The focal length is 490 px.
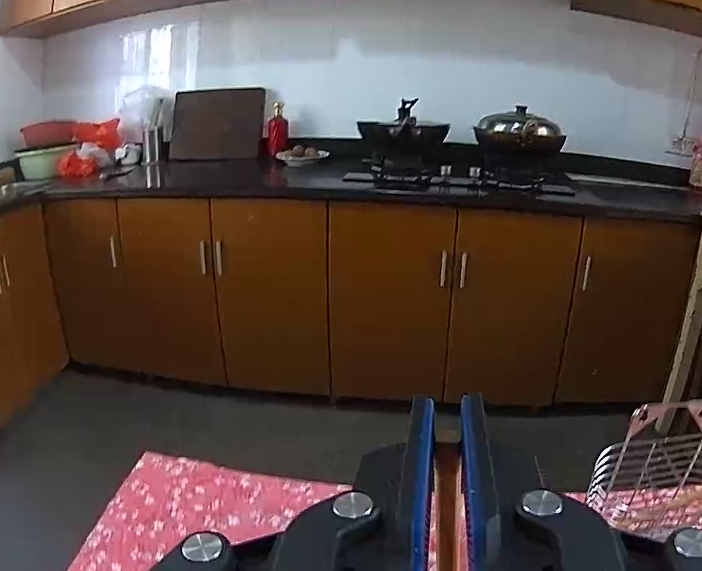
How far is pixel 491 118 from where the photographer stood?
1.460 meters

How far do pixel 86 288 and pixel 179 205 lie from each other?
54.1 cm

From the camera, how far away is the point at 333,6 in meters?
1.678

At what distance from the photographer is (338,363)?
5.106 feet

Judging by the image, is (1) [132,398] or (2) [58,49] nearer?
(1) [132,398]

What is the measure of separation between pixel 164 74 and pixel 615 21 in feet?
6.085

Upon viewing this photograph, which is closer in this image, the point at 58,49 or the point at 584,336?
the point at 584,336

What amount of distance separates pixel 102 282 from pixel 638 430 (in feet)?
5.570

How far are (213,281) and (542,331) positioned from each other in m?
1.035

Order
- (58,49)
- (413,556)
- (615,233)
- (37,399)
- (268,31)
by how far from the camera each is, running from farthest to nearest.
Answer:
1. (58,49)
2. (268,31)
3. (37,399)
4. (615,233)
5. (413,556)

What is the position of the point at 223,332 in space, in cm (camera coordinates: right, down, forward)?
(-42.3, 15.0, 157.6)

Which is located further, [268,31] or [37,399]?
[268,31]

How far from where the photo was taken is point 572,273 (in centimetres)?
132.7

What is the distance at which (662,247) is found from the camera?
124.8 centimetres

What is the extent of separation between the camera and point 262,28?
1746mm

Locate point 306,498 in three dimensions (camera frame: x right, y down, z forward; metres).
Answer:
(-0.051, 0.206, 0.451)

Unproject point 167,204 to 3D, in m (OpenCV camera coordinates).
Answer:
(-0.582, -0.245, 1.448)

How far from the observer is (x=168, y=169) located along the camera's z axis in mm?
1737

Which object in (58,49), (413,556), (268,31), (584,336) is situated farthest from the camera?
(58,49)

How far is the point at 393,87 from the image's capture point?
68.70 inches

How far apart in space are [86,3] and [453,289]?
1735 millimetres

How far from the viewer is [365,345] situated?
4.966 feet

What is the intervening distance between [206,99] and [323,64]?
1.608 ft
